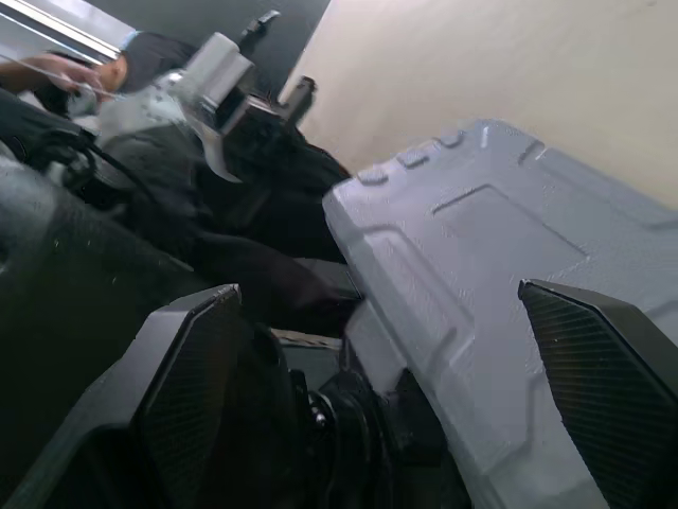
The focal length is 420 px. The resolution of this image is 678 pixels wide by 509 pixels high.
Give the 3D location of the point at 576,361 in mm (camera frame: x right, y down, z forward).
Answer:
(45, 19, 80)

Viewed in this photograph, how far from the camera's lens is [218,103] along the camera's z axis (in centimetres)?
26.3

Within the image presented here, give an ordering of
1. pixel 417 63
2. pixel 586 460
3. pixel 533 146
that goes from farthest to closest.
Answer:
pixel 417 63 → pixel 533 146 → pixel 586 460

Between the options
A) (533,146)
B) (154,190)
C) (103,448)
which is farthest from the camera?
(154,190)

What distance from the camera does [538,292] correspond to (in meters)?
0.098

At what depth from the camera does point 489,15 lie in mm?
354

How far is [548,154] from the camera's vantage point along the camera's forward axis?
22.7cm

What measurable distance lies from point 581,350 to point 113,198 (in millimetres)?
272

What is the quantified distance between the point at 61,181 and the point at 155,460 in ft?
0.771

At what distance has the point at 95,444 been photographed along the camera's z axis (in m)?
0.056

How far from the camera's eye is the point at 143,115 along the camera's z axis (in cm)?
29.6

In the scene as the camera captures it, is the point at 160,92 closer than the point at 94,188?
No

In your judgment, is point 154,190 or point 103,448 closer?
point 103,448

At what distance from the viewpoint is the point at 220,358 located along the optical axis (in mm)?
88

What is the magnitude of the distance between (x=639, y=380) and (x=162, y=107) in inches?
12.21

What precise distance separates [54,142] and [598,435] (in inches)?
11.64

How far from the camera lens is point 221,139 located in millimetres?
276

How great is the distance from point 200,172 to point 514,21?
0.894ft

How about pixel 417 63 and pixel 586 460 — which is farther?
pixel 417 63

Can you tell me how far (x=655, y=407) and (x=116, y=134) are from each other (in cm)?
32.9

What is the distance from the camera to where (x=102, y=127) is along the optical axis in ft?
0.980

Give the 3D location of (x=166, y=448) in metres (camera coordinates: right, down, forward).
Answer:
(-0.027, 0.029, 0.064)

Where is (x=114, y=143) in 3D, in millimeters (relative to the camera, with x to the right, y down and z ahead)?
(-157, -80, 288)
